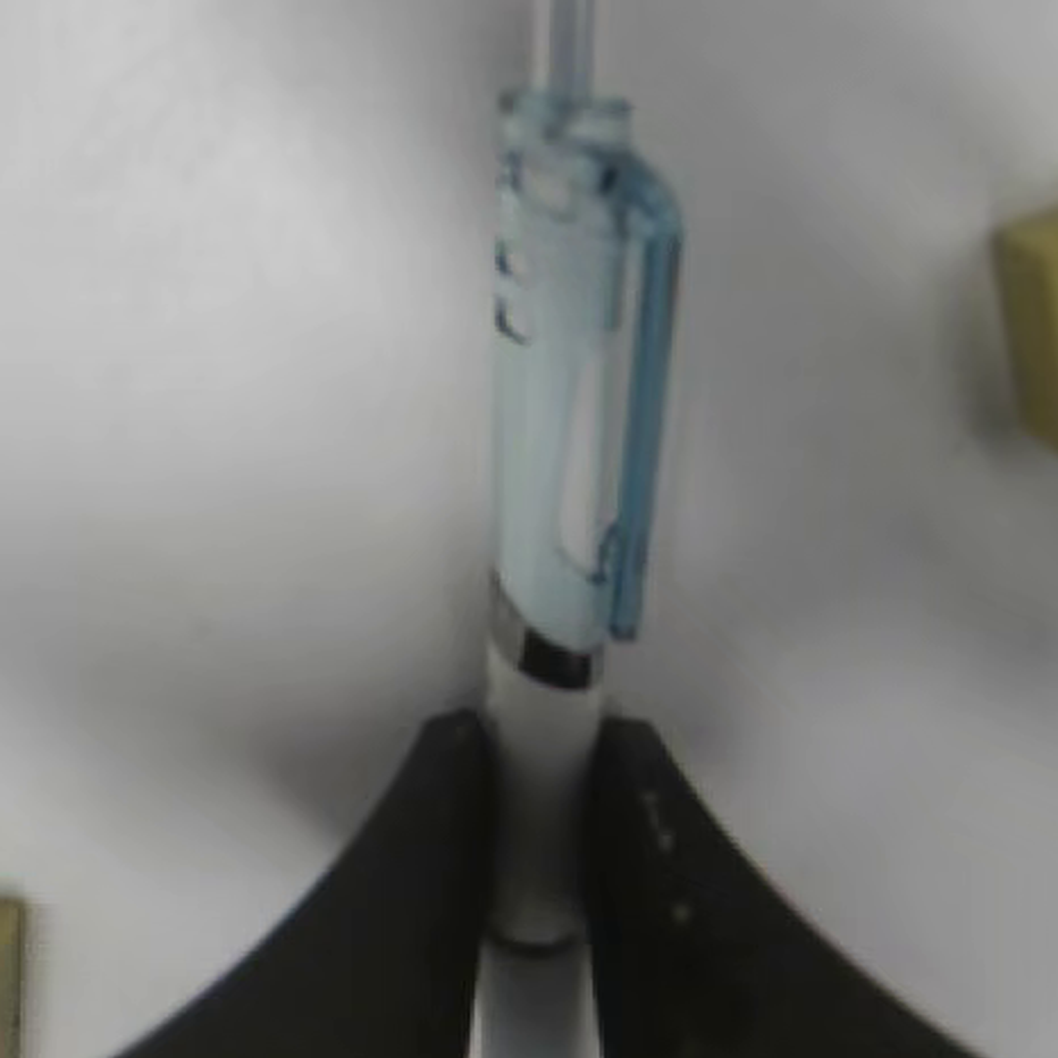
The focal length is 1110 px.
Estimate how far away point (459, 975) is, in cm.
9.0
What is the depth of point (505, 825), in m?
0.11
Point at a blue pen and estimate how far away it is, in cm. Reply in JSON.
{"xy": [571, 271], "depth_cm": 9.1}
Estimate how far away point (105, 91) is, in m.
0.10
